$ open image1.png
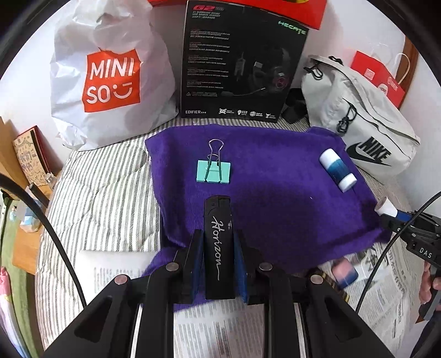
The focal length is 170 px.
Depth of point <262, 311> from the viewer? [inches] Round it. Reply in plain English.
Somewhere near 5 inches.

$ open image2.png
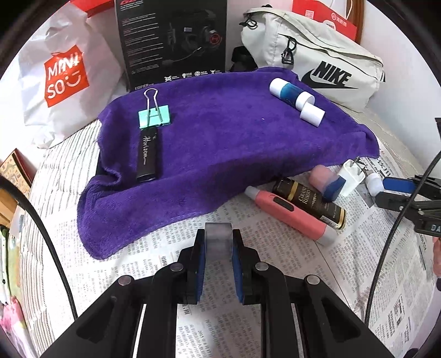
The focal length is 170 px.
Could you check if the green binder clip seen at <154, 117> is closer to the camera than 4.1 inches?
No

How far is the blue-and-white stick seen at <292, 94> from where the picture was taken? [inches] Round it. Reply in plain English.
About 9 inches from the camera.

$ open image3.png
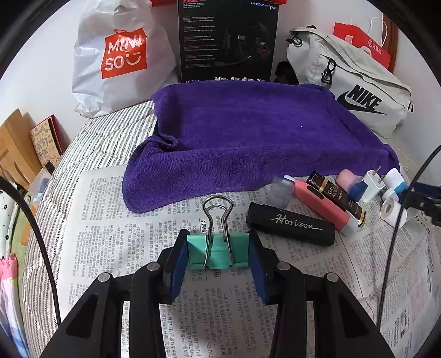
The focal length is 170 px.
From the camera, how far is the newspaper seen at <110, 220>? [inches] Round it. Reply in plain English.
The camera is 5 inches from the newspaper seen at <110, 220>.

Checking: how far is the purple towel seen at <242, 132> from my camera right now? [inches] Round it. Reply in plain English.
I'd say 8 inches.

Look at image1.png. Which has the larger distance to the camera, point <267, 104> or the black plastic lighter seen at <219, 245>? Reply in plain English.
point <267, 104>

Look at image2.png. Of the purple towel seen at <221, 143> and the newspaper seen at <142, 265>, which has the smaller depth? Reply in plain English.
Going with the newspaper.

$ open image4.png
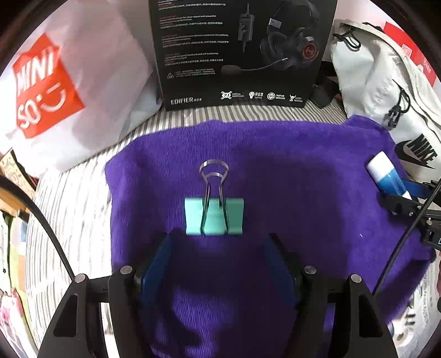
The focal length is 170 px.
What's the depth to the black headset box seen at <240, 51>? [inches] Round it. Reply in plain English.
Roughly 6 inches from the viewpoint.

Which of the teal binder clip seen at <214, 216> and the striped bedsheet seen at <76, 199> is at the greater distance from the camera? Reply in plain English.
The striped bedsheet is the more distant one.

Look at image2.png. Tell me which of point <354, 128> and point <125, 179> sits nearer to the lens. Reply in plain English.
Point <125, 179> is closest.

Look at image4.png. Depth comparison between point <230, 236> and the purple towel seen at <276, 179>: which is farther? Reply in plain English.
The purple towel seen at <276, 179>, by depth.

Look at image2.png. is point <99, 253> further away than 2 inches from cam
Yes

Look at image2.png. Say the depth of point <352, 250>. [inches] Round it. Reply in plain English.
5 inches.

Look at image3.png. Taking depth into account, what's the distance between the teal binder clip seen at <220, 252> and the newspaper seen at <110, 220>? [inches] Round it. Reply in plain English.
The distance is about 4 inches.

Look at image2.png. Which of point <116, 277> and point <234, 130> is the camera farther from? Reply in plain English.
Point <234, 130> is more distant.

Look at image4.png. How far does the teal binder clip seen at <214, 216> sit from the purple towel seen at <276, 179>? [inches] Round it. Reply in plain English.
Just about 3 inches.

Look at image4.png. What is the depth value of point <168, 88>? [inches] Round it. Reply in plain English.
I'd say 7 inches.

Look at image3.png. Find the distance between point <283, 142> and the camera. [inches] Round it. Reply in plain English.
8 inches.

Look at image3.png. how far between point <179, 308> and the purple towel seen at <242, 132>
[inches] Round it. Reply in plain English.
Approximately 8 inches.

